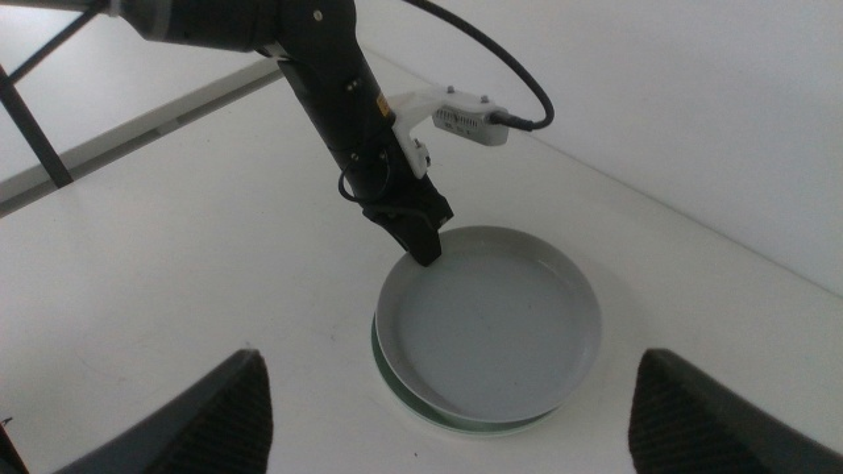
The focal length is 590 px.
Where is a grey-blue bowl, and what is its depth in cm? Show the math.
Location: (494, 323)
Opposite edges: (373, 327), (601, 327)
Size in pixels = 601 - 373 = 228 px
True size ~ 19.7 cm
Distance from the camera = focal length * true size / size in pixels = 590 * 19.7 / 228 = 51.0 cm
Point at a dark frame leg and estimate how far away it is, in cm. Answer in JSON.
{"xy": [33, 125], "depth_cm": 63.1}
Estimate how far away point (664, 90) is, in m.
0.575
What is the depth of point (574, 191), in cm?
66.8
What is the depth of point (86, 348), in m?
0.539
